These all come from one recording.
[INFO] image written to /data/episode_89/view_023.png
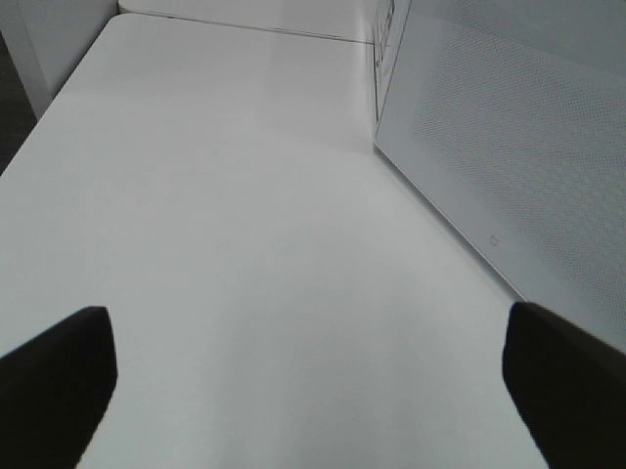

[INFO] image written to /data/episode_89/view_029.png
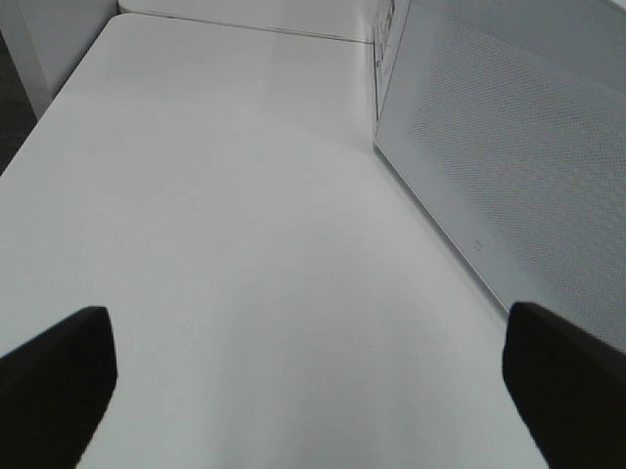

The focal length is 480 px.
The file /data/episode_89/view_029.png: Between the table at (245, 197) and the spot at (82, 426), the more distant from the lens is the table at (245, 197).
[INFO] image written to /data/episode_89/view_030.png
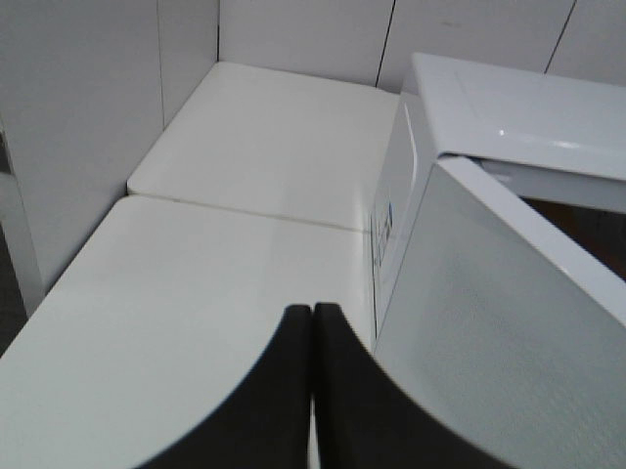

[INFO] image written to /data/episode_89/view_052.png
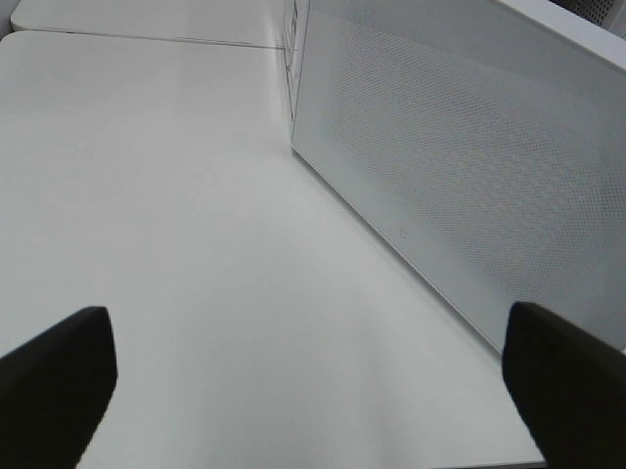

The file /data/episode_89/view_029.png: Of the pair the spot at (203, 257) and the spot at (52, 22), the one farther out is the spot at (52, 22).
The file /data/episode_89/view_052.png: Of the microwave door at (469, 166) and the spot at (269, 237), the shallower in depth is the microwave door at (469, 166).
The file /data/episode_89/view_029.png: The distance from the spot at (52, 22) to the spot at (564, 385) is 60.0 cm.
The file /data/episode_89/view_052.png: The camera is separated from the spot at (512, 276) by 35.4 cm.
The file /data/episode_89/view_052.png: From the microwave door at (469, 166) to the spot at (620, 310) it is 12.9 cm.
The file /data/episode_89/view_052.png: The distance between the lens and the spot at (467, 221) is 36.8 cm.
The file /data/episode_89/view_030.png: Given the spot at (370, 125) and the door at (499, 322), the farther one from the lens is the spot at (370, 125).
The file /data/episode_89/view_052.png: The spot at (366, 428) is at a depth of 35.1 cm.
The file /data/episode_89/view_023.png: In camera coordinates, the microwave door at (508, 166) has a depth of 35.7 cm.
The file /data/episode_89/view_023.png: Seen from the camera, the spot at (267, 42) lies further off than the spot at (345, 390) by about 32.1 cm.
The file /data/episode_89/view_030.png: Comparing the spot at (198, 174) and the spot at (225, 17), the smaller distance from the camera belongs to the spot at (198, 174).
